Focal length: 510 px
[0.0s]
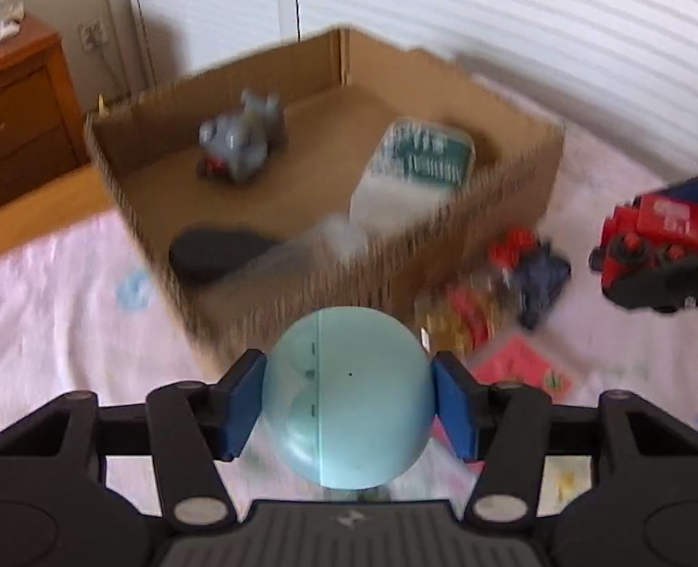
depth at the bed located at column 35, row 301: 30.9 cm.
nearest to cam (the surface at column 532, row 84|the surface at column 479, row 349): The surface at column 479, row 349.
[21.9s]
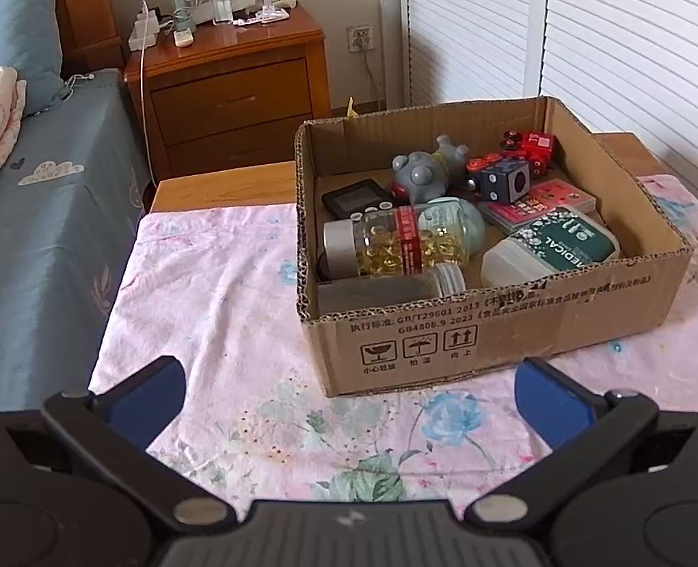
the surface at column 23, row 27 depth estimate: 87.5 cm.
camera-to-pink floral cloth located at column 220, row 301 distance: 39.1 cm.
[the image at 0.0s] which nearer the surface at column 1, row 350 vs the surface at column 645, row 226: The surface at column 645, row 226.
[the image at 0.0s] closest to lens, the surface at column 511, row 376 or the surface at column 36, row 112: The surface at column 511, row 376.
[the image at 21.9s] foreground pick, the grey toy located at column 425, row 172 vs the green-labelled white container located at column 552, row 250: The green-labelled white container.
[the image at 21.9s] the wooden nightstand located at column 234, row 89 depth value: 110.0 cm.
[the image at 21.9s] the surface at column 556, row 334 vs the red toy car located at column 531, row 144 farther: The red toy car located at column 531, row 144.
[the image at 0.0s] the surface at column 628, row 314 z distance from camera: 29.5 cm.
